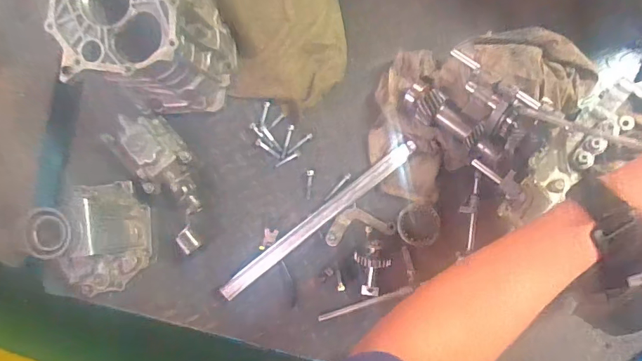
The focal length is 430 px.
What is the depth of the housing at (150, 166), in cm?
72.1
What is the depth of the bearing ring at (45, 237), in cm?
61.2
